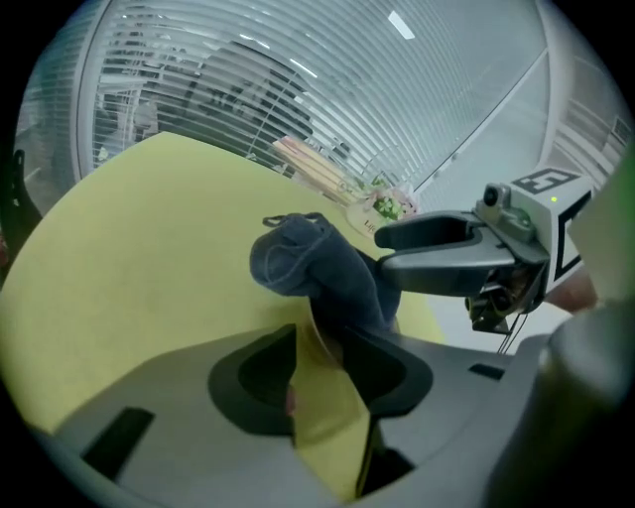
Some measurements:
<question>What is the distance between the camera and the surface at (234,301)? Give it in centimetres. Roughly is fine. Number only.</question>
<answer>12</answer>
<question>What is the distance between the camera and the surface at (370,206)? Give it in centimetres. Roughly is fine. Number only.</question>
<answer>36</answer>
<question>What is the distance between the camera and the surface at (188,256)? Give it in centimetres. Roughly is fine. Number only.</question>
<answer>11</answer>
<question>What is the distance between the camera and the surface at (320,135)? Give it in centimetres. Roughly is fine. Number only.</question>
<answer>32</answer>
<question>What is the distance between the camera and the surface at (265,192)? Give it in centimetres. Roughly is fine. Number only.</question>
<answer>25</answer>
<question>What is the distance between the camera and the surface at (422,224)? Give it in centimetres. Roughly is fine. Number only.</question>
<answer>13</answer>
